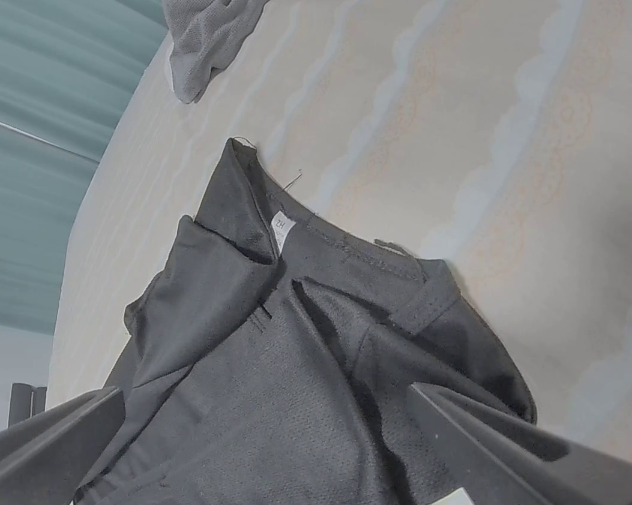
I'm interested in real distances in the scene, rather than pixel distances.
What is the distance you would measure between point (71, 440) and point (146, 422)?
0.213 m

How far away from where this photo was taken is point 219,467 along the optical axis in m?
0.145

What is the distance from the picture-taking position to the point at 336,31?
207 millimetres

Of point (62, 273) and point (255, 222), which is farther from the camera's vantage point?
point (62, 273)

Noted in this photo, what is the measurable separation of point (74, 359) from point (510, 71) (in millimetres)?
767

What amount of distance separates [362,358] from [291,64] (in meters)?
0.231

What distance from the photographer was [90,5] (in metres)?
0.923

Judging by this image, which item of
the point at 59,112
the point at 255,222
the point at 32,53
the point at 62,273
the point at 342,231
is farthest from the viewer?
the point at 62,273

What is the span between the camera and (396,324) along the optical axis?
0.120 meters

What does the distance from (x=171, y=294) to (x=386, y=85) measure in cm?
22.4

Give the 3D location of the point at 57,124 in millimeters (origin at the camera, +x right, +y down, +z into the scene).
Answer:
(-1298, -661, 1170)

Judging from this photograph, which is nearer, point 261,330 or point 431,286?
point 431,286

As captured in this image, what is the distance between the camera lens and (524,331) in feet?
0.313

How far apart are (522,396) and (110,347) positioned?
44.5cm

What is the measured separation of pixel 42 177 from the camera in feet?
4.227

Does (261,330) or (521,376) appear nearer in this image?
(521,376)

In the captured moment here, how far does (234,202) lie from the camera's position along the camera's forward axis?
0.678ft

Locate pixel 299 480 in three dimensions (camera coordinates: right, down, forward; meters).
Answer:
(-0.004, 0.098, 0.117)

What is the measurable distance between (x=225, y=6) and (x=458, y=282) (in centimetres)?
37.1

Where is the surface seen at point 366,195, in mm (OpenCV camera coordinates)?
(26, -29, 158)

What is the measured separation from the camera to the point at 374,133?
164 mm

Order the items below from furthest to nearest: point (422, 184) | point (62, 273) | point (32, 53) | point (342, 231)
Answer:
point (62, 273)
point (32, 53)
point (342, 231)
point (422, 184)

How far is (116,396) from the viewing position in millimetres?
76
